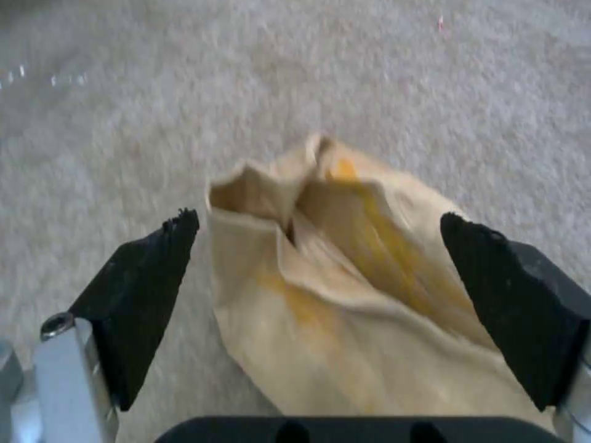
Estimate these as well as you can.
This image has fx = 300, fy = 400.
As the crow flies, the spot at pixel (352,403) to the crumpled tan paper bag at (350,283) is 1.6 in.
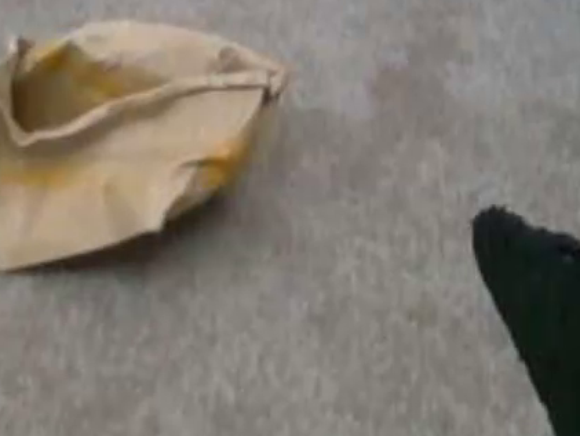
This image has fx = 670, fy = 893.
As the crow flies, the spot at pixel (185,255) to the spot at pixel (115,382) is 2.8 in.
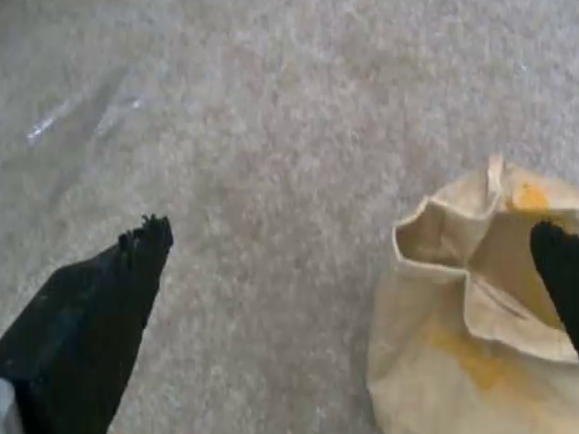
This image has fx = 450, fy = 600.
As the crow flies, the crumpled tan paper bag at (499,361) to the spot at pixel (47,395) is 6.2 in.
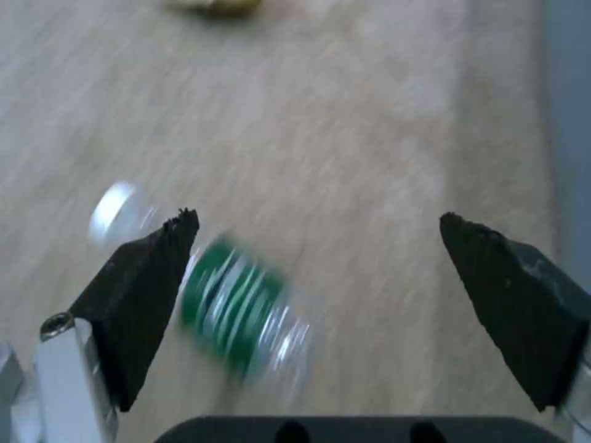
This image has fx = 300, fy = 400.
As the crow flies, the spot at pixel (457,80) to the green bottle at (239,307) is 15.2 in.
